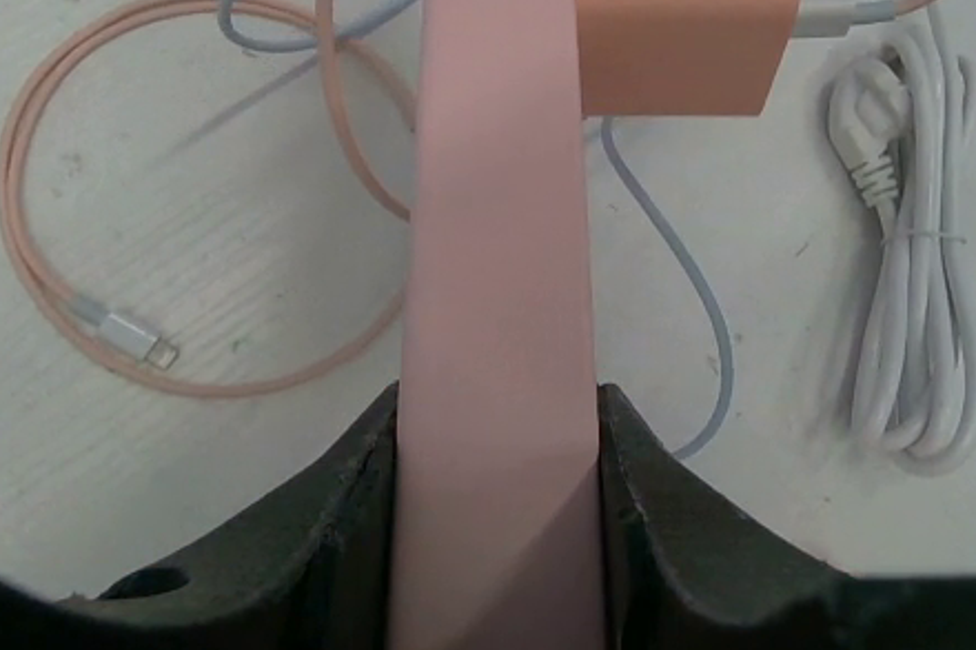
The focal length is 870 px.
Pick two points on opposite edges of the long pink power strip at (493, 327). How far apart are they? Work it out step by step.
Actual span ~ 2.6 cm
Edge pixels: (404, 327), (591, 327)
Apparent span = 591 - 404 = 187 px
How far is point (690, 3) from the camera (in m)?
0.16
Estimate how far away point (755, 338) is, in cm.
31.7
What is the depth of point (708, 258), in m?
0.32
